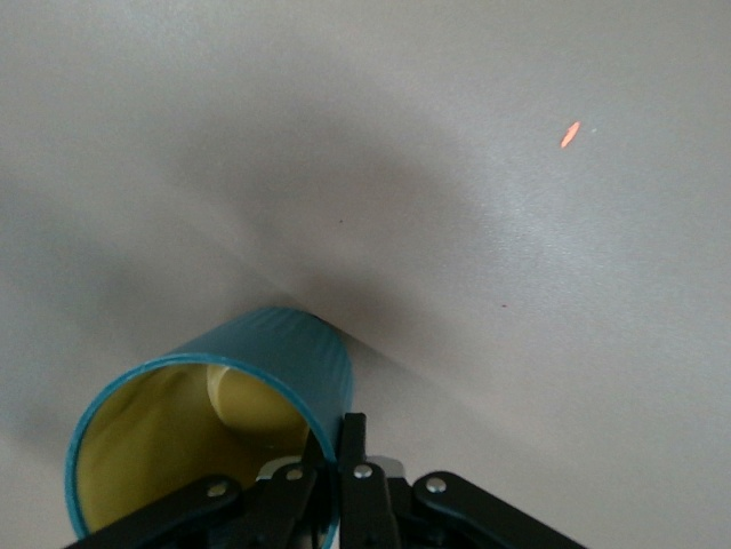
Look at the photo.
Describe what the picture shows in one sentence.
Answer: A black gripper grasps the rim of a blue cup with a yellow inside, above a plain grey surface with a small orange fleck on it.
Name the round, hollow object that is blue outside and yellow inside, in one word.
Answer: cup
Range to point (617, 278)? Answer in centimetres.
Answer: 18.8 centimetres.
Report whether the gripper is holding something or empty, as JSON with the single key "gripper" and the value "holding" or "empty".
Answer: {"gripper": "holding"}
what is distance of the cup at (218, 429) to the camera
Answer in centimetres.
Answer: 21.0 centimetres.
